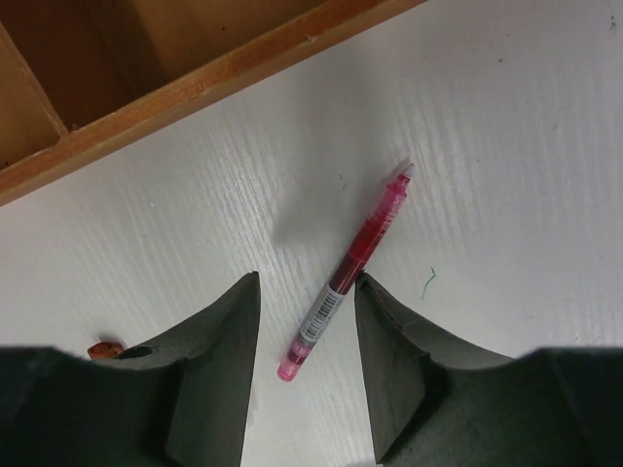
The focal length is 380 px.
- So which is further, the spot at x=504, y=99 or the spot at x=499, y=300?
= spot at x=499, y=300
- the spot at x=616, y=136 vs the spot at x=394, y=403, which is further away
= spot at x=616, y=136
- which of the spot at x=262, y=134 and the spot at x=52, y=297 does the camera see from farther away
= spot at x=52, y=297
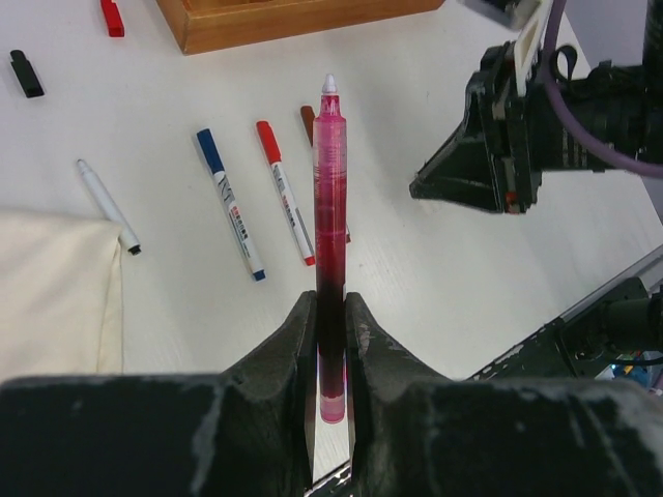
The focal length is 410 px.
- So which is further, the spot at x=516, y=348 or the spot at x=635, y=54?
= spot at x=635, y=54
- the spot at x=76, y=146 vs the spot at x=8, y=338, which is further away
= spot at x=76, y=146
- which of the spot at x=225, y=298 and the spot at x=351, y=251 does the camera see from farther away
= spot at x=351, y=251
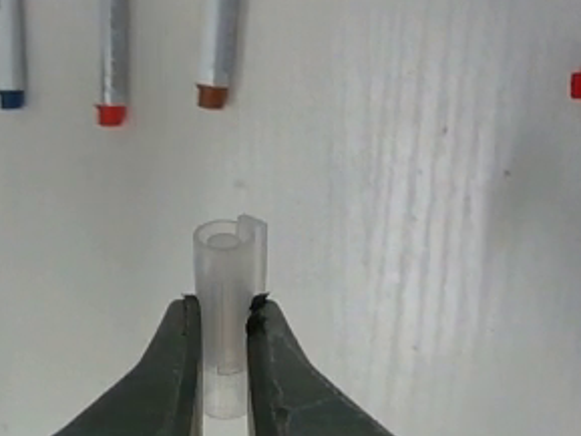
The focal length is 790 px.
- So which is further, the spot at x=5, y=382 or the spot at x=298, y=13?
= spot at x=5, y=382
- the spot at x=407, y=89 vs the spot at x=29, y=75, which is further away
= spot at x=29, y=75
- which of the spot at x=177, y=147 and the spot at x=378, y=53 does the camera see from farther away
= spot at x=177, y=147
